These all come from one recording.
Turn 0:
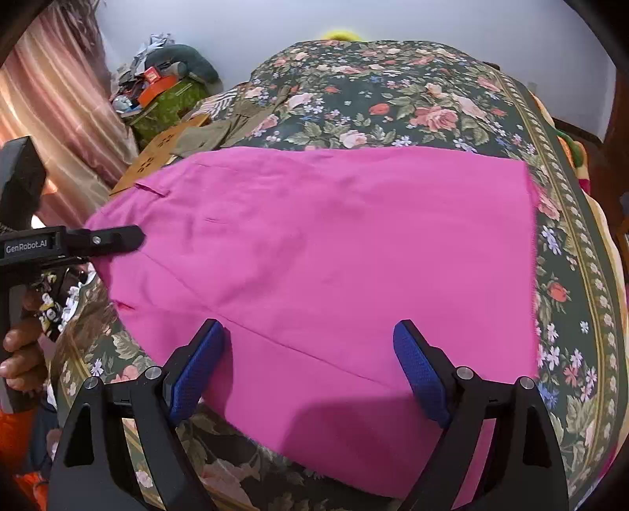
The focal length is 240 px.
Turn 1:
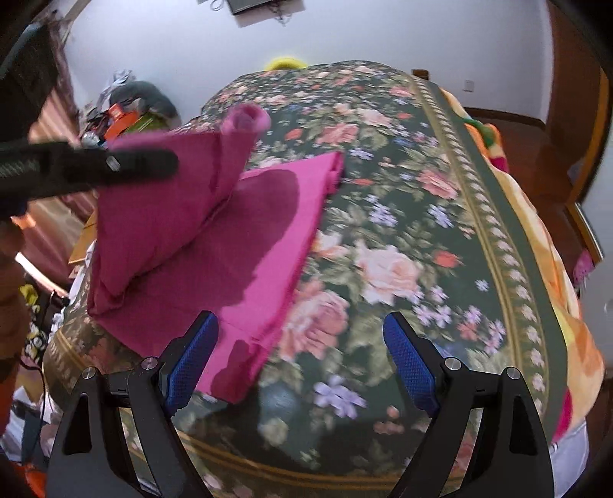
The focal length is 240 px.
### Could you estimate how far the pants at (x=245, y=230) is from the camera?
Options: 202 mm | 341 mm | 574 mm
202 mm

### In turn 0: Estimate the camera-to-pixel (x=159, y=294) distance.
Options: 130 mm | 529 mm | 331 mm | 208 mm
130 mm

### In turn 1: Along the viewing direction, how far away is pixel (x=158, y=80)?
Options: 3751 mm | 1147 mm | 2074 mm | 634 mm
1147 mm

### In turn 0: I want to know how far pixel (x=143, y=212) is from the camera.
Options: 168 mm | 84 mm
168 mm

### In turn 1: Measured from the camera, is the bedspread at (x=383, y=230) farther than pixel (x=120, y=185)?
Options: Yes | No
Yes

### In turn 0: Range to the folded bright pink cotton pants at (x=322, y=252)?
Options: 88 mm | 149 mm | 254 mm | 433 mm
149 mm

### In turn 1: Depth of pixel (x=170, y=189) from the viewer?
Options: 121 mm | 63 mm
121 mm

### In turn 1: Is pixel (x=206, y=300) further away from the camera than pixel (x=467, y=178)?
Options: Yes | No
No

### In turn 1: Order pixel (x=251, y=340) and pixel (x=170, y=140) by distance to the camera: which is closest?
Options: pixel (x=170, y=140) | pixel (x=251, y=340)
pixel (x=170, y=140)

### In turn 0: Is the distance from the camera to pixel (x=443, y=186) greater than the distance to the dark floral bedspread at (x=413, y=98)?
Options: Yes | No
No

